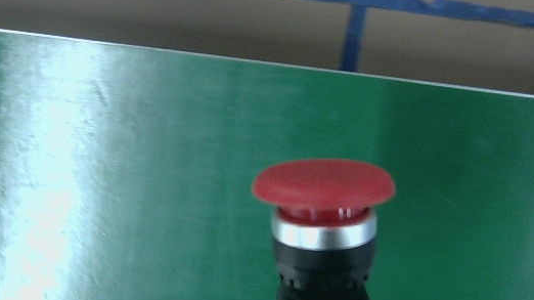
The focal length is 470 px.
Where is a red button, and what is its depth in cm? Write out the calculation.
Pixel: (332, 193)
Edges: (253, 191), (394, 191)
Apparent size = 394 - 253 = 141 px
Actual size ≈ 4.2 cm
Distance from the camera = focal length * actual size / apparent size = 470 * 4.2 / 141 = 14.0 cm
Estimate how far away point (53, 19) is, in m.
0.275
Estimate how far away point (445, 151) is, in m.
0.220
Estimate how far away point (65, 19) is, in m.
0.275
